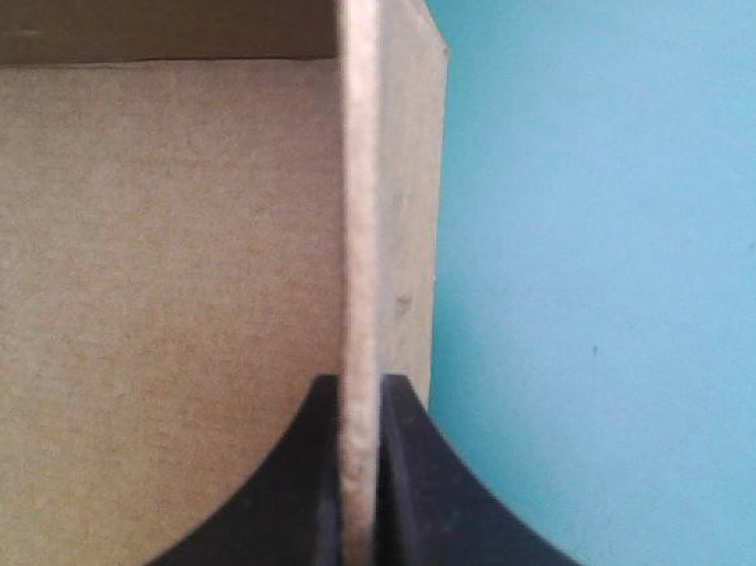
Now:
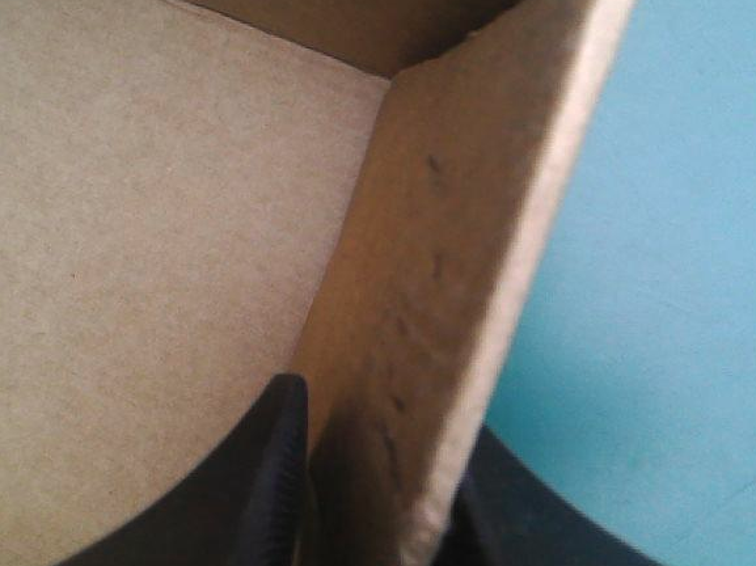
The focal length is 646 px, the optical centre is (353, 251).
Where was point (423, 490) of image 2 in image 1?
moved
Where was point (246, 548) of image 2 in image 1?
on the gripper
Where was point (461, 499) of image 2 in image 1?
on the gripper
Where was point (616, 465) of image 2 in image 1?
hidden
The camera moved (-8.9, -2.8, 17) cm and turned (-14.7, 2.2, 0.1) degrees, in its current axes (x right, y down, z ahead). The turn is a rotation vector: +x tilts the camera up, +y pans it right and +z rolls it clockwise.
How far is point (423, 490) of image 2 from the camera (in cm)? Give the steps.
In image 1: it moved, so can't triangulate
Estimated depth ~ 7.6 cm
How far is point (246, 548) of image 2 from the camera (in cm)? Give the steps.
In image 1: it moves with the camera, so can't triangulate
Estimated depth ~ 6.7 cm
